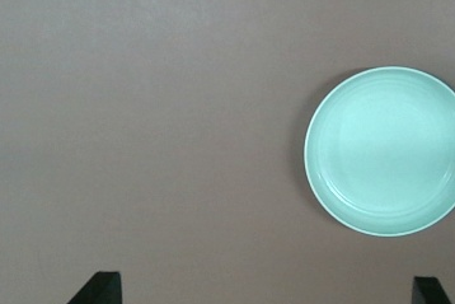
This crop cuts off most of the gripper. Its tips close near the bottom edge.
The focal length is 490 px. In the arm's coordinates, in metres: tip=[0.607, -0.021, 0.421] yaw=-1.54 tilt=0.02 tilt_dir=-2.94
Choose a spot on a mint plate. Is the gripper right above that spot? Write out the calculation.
Mint plate: at (390, 152)
Going straight down, the gripper lands at: (289, 128)
Error right in the image ≈ 0.120 m
Error up in the image ≈ -0.031 m
Image right, in the arm's axes = (cos(yaw), sin(yaw)) = (cos(-1.54), sin(-1.54)) = (0.031, -1.000)
Image up, in the arm's axes = (-sin(yaw), cos(yaw)) = (1.000, 0.031)
Move = error right × image right + error up × image up = 0.120 × (0.031, -1.000) + (-0.031) × (1.000, 0.031) = (-0.027, -0.121) m
New position = tip + move = (0.607, -0.021) + (-0.027, -0.121) = (0.580, -0.142) m
Length of the move = √((-0.027)² + (-0.121)²) = 0.124 m
Lined up (within 0.02 m)? 0.124 ≥ 0.02, so no
